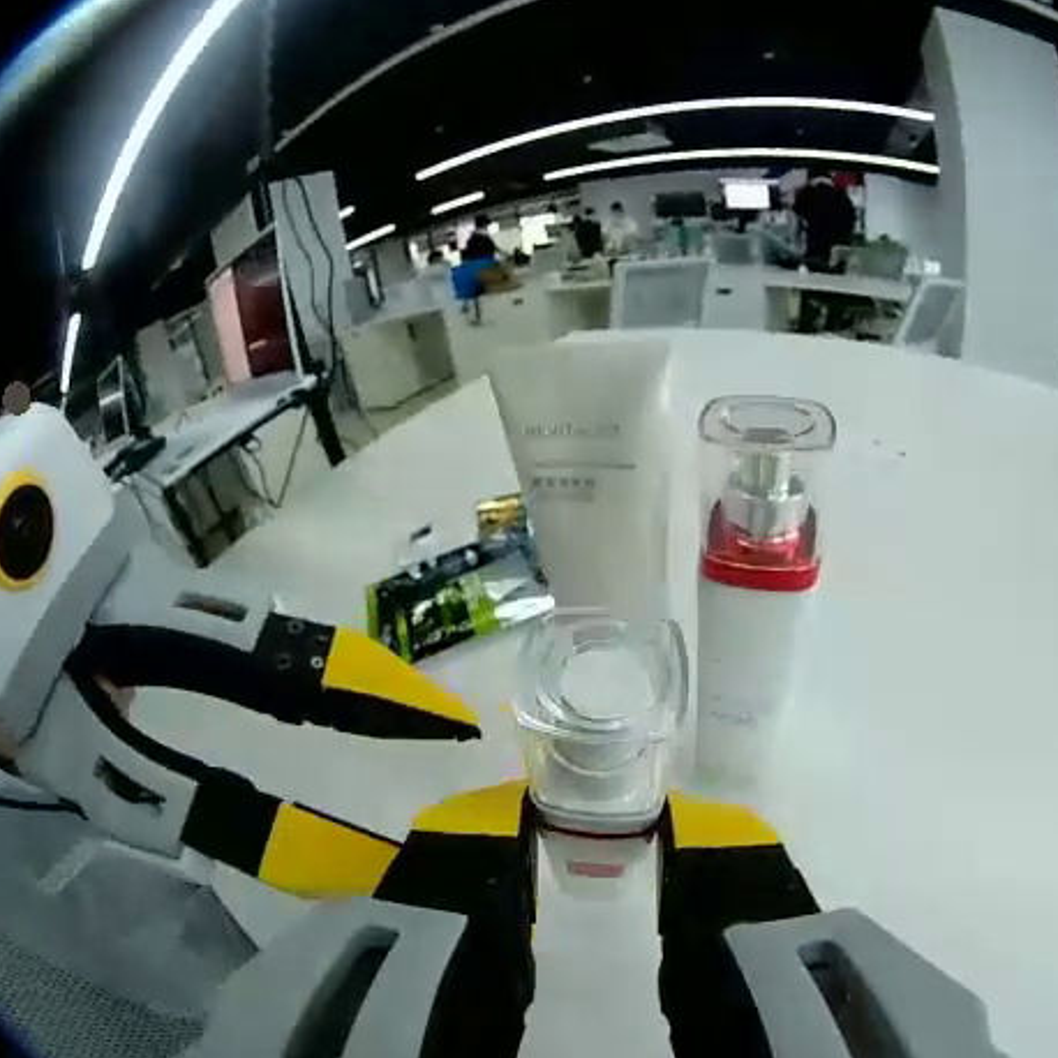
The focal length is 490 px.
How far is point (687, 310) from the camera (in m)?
1.794
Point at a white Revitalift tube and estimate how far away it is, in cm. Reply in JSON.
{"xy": [585, 405], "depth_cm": 13.9}
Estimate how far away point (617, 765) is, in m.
0.077
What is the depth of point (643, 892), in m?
0.173
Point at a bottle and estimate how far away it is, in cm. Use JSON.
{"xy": [765, 442], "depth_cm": 12.2}
